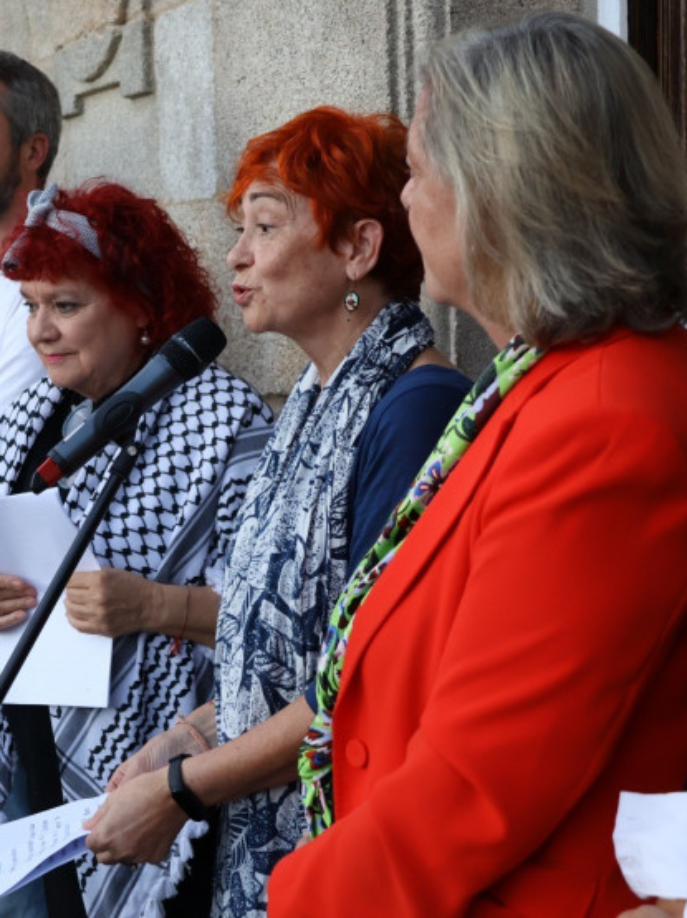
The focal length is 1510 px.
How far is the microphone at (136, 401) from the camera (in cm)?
223.4
